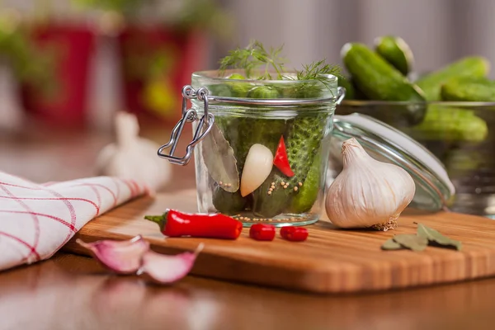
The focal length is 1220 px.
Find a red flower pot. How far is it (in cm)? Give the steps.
Position in the image: (63, 75)
Edges: (56, 124), (67, 25)
Apparent span = √((67 − 56)² + (124 − 25)²) = 100 px
True span ≈ 13.9 cm
Distance = focal length × true span / apparent span = 1220 × 13.9 / 100 = 169.6 cm
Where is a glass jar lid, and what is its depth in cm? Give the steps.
Position in the image: (399, 156)
Edges: (335, 116), (450, 195)
Apparent span = √((450 − 335)² + (195 − 116)²) = 140 px
True span ≈ 9.7 cm
Distance = focal length × true span / apparent span = 1220 × 9.7 / 140 = 84.5 cm
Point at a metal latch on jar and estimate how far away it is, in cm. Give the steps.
Position in the image: (210, 118)
Edges: (159, 148), (344, 88)
Apparent span = √((344 − 159)² + (148 − 88)²) = 194 px
True span ≈ 12.7 cm
Distance = focal length × true span / apparent span = 1220 × 12.7 / 194 = 79.9 cm
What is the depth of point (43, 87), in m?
1.637
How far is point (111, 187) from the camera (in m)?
0.866
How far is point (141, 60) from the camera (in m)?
1.692
